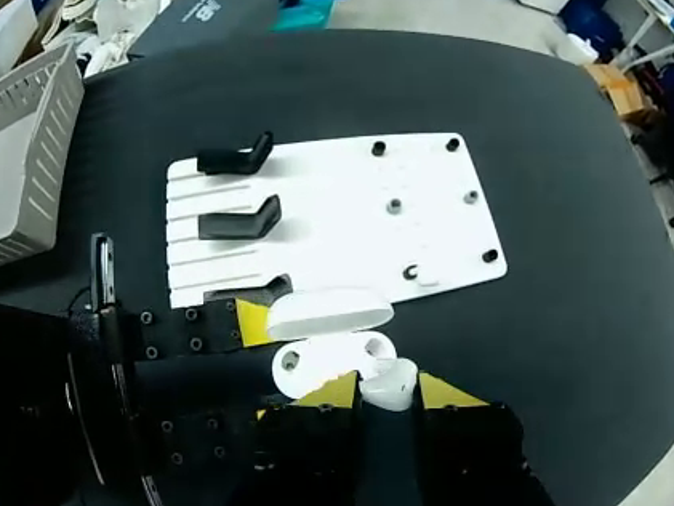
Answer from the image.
Depth reading at the spot at pixel (282, 425)?
(A) 9.6 cm (B) 2.3 cm (C) 4.7 cm
(A) 9.6 cm
How far is it from the spot at pixel (282, 425) over to the spot at pixel (639, 92)?
(A) 120.5 cm (B) 261.8 cm (C) 55.4 cm
(B) 261.8 cm
Could you estimate how far the spot at pixel (495, 16) is from the camera?
(A) 116.3 cm (B) 165.7 cm
(B) 165.7 cm
Work out which of the spot at pixel (216, 381) and the spot at pixel (639, 92) is closer to the camera.
(A) the spot at pixel (216, 381) (B) the spot at pixel (639, 92)
(A) the spot at pixel (216, 381)
